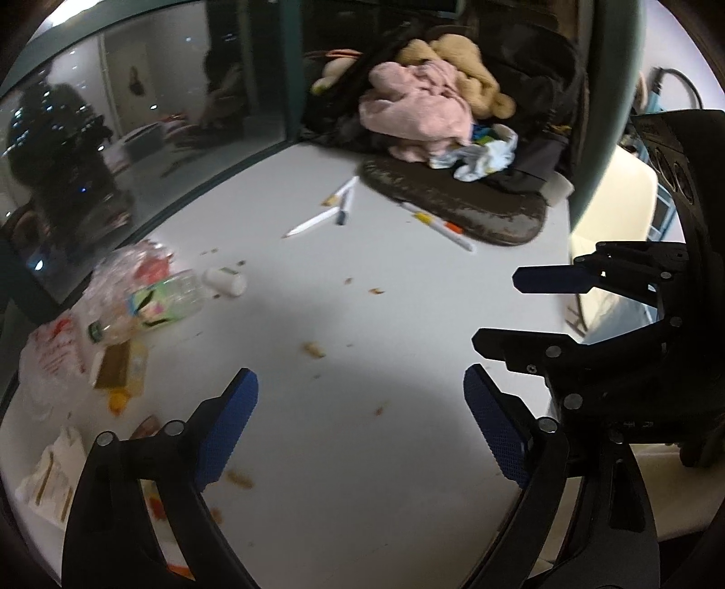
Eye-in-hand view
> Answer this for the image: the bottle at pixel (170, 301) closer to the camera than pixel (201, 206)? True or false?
True.
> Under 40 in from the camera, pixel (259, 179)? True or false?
True.
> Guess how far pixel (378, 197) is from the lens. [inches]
Around 21.3 in.
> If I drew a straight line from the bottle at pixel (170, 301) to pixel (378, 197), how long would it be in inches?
Around 16.7 in.
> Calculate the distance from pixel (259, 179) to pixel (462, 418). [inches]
Around 25.0 in.
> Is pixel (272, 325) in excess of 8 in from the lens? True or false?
True.
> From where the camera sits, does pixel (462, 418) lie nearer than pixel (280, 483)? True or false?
False.
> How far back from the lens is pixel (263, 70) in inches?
Around 20.2 in.
